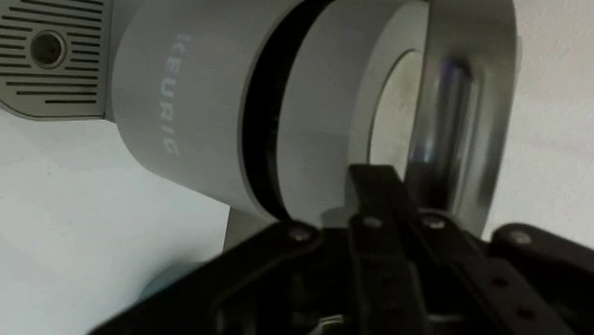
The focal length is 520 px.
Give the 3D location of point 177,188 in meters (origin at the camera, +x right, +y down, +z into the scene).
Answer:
(-0.130, 0.023, 0.565)

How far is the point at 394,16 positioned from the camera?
20.4cm

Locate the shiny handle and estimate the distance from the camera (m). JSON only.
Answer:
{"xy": [467, 96], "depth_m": 0.174}

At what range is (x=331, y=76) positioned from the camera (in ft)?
0.657

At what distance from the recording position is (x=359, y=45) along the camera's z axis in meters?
0.200

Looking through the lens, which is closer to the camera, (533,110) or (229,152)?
(229,152)

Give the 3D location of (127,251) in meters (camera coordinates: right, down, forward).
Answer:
(-0.173, 0.085, 0.532)

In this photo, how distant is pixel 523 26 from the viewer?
650 millimetres

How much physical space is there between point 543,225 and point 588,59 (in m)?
0.212

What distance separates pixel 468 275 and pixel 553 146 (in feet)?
2.053

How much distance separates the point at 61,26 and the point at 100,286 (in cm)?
26.1

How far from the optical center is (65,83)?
0.401 m

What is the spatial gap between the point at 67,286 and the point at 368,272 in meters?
0.458

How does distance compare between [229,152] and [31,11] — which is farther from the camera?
[31,11]

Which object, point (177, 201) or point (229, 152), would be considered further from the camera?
point (177, 201)

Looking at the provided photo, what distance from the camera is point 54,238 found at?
0.462 meters

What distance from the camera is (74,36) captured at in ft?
1.298

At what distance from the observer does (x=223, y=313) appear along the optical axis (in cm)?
9.6
